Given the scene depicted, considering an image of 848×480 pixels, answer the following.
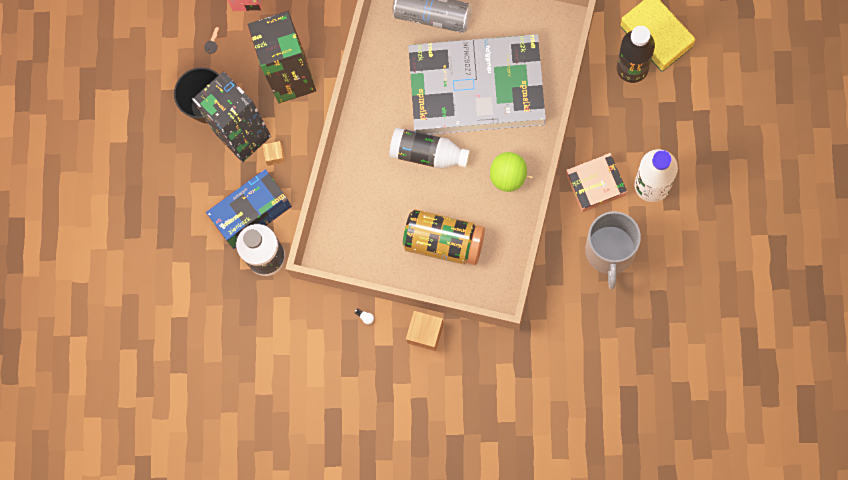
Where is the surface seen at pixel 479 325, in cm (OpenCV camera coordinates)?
(9.4, 14.5, 258.5)

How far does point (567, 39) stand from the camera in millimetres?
2683

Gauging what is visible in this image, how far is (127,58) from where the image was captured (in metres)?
2.722

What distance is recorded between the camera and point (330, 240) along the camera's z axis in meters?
2.627

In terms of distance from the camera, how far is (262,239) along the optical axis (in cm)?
250.2

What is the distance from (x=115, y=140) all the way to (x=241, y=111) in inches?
12.97

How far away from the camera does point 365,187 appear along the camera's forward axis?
8.676ft

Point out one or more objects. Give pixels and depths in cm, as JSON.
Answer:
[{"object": "bottle", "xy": [656, 175], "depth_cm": 248.7}, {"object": "sponge", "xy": [661, 30], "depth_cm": 263.9}]

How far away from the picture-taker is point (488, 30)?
2695 millimetres

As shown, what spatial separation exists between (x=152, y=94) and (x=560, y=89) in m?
0.720

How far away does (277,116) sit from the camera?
268.4cm

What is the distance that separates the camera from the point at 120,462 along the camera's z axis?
256.6 cm

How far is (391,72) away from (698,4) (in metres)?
0.553

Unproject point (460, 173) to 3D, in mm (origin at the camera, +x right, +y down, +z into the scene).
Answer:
(63, -115, 2641)

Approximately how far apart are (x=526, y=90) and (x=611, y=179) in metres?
0.213
